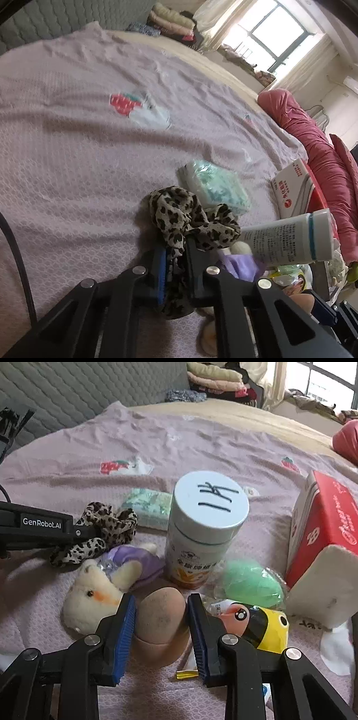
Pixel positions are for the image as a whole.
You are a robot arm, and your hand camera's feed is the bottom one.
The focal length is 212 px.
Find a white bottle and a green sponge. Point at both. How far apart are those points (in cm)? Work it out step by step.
White bottle: at (204, 530), depth ≈ 11.5 cm
Green sponge: at (252, 584), depth ≈ 15.0 cm
Offset in the image plane ≈ 6.0 cm
Depth offset = 15.0 − 11.5 = 3.5 cm
Straight-line distance = √(offset in the image plane² + depth offset²) = √(6.0² + 3.5²) = 6.9 cm
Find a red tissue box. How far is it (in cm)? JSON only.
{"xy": [334, 536], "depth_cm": 12.0}
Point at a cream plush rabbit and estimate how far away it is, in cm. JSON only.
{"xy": [93, 601], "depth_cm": 13.5}
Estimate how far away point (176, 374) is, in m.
1.174
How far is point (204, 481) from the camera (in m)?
0.130
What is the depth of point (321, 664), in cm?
12.4
